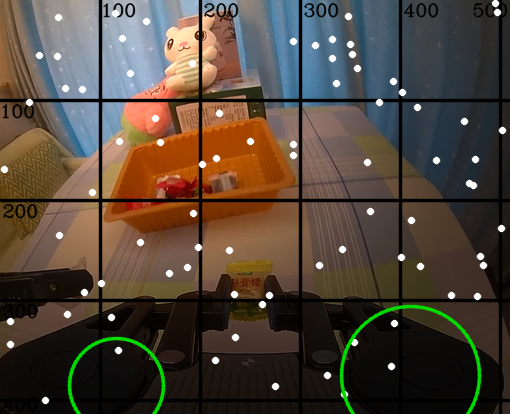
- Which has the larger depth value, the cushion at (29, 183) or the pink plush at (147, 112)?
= cushion
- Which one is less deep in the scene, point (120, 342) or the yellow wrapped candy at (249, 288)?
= point (120, 342)
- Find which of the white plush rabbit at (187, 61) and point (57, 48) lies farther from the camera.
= point (57, 48)
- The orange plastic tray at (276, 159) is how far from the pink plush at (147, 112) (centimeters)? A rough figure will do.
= 39
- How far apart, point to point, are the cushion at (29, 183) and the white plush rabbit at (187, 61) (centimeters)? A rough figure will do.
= 104
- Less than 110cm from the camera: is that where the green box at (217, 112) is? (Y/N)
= Y.
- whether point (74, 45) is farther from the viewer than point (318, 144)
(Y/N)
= Y.
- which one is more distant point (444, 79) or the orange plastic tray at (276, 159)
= point (444, 79)
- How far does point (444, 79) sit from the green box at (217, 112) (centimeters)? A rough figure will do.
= 68
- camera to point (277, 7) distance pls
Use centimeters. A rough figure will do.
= 60
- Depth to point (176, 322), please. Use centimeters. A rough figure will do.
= 7
